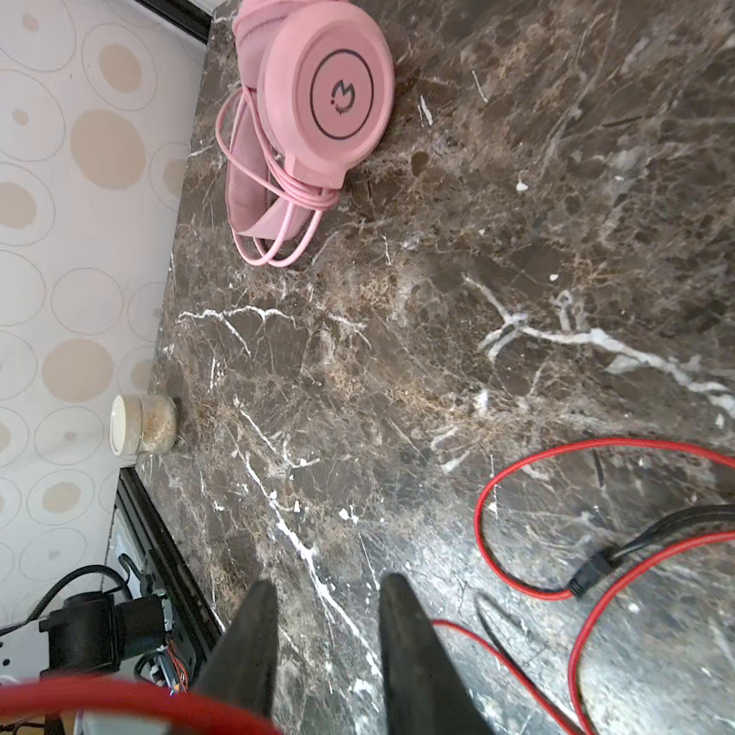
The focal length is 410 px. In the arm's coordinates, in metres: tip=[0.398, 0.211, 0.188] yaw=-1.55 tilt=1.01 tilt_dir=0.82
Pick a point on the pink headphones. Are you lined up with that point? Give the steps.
Pink headphones: at (315, 94)
Where the gripper would land, going straight down: (583, 507)
Error right in the picture ≈ -0.116 m
Error up in the picture ≈ 0.251 m
Picture right, in the arm's axes = (cos(yaw), sin(yaw)) = (cos(-1.55), sin(-1.55)) = (0.021, -1.000)
Picture up, in the arm's axes = (-sin(yaw), cos(yaw)) = (1.000, 0.021)
Move = error right × picture right + error up × picture up = -0.116 × (0.021, -1.000) + 0.251 × (1.000, 0.021) = (0.249, 0.121) m
Target = tip + move = (0.398, 0.211) + (0.249, 0.121) = (0.647, 0.332) m
Length of the move = √(0.249² + 0.121²) = 0.277 m
Lined up (within 0.02 m)? 0.277 ≥ 0.02, so no
